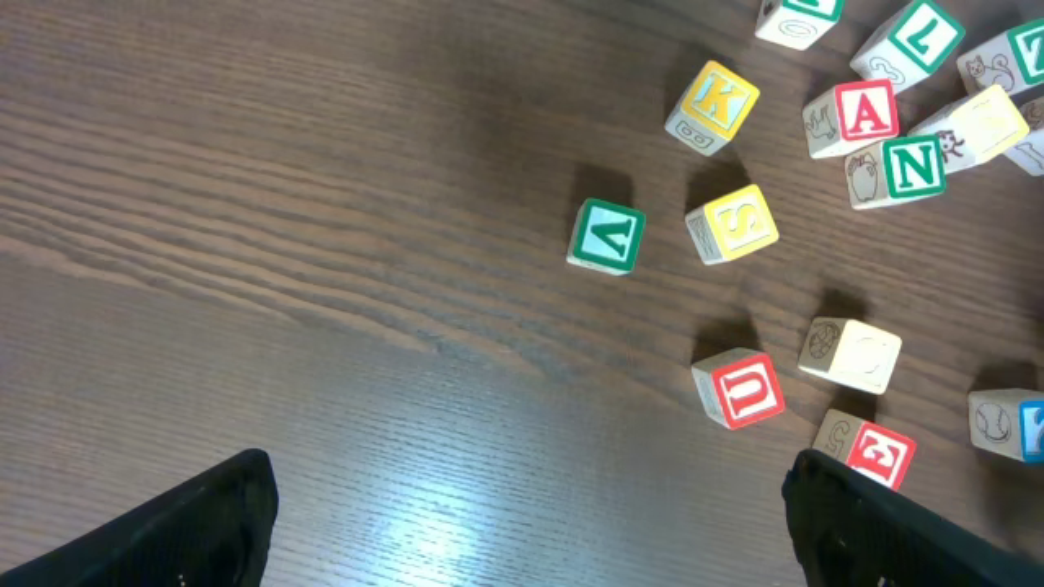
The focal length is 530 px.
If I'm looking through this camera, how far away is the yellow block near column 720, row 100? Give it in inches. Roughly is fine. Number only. 10
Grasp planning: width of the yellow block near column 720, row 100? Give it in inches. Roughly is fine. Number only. 1
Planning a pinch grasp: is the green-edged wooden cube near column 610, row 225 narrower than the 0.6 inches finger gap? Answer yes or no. No
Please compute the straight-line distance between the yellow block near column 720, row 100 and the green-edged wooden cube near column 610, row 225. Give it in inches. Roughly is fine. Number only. 3
